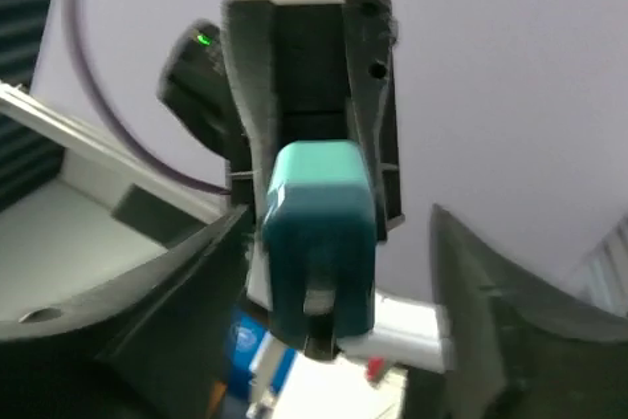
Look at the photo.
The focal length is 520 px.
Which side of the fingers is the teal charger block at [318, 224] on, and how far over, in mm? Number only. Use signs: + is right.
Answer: -3
